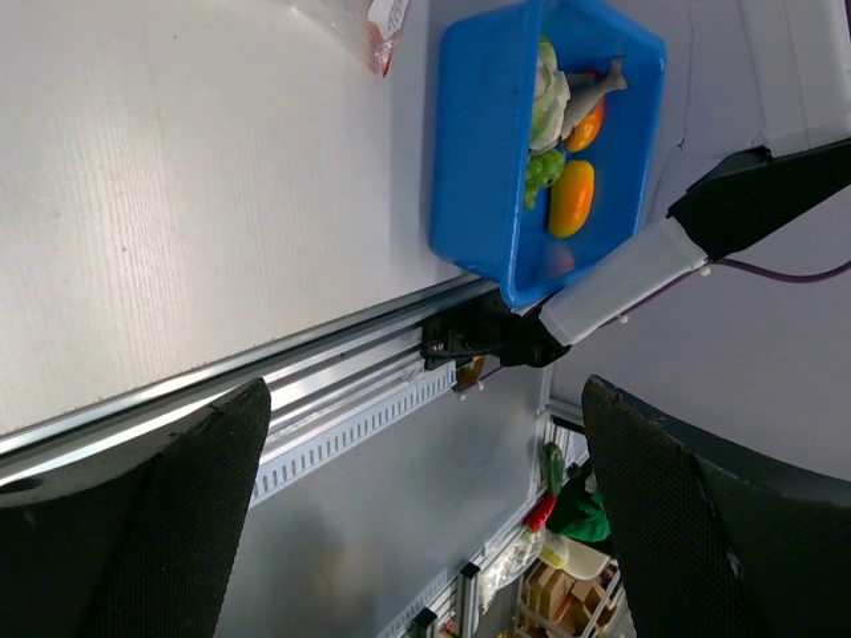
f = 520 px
Query: In 3D, how far are the fingertips from the metal rail at (319, 386), in millimeters?
Result: approx. 393 millimeters
Query: In which lateral direction, left or right, does the tray at (479, 146) sit relative to the gripper?
Result: right
Query: Robot self-check: advance 200 millimeters in gripper direction; still short of the tray at (479, 146)? Answer yes or no.
Result: yes
